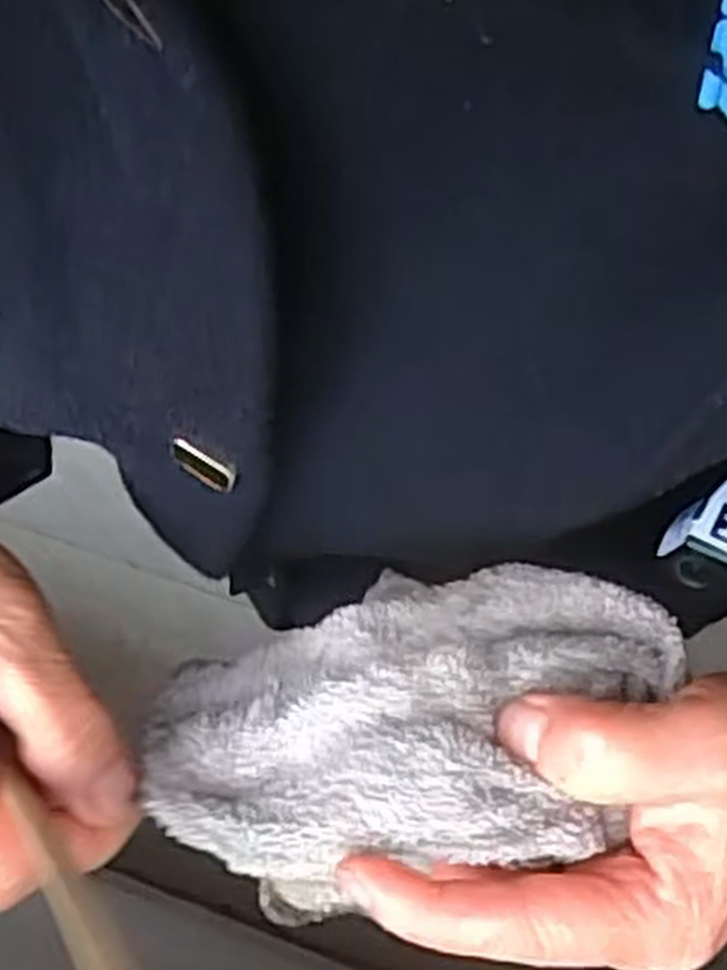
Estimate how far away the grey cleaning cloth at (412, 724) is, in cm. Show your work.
Opposite edges: (147, 724), (684, 682)
True size ≈ 14.2 cm
Size in pixels = √((684 - 147)² + (724 - 682)²) = 539 px
Focal length ≈ 1080 px
Depth = focal length × true size / size in pixels = 1080 × 14.2 / 539 = 28.5 cm
